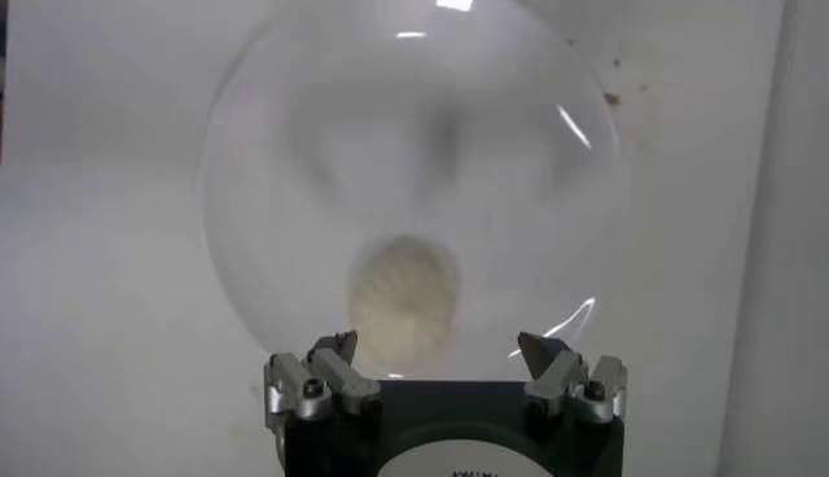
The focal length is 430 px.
Tell me the width of the bun in the real world.
0.083 m
How far off is the bun from whoever took this picture?
0.333 m
